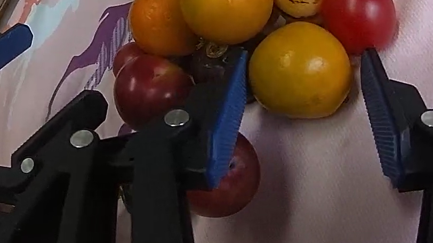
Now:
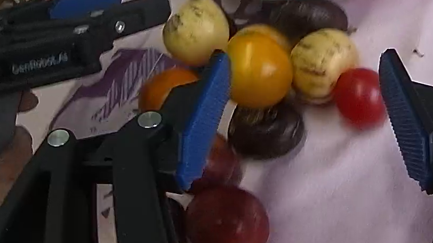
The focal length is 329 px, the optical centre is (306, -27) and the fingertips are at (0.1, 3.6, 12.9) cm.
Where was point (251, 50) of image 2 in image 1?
out of view
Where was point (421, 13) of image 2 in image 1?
out of view
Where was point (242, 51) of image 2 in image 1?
out of view
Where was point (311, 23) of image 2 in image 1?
out of view
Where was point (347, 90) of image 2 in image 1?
[337, 6]
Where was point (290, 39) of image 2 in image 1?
out of view
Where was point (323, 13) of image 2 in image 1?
out of view
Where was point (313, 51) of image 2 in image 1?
out of view
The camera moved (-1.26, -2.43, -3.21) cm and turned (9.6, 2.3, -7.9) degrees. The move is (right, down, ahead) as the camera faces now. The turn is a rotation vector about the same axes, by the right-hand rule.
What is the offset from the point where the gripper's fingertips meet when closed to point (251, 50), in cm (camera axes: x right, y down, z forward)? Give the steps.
Match in image 1: out of view, so can't triangulate
Depth ≈ 15.0 cm
Right of the camera = (x - centre x) × depth / focal length = (251 - 306) × 15.0 / 329 = -2.5 cm
Down from the camera = (y - centre y) × depth / focal length = (50 - (-27)) × 15.0 / 329 = 3.5 cm
From the fingertips = (right, down, depth) - fingertips = (-2.5, 3.5, 15.0) - (0.1, 3.6, 12.9) = (-2.6, -0.1, 2.1) cm
Is that point where the fingertips would close? no
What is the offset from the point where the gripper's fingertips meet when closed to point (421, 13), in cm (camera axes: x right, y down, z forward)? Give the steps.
Match in image 1: out of view, so can't triangulate
Depth ≈ 20.4 cm
Right of the camera ≈ 7.4 cm
Down from the camera ≈ 2.6 cm
From the fingertips = (right, down, depth) - fingertips = (7.4, 2.6, 20.4) - (0.1, 3.6, 12.9) = (7.3, -1.0, 7.5) cm
Is that point where the fingertips would close? no
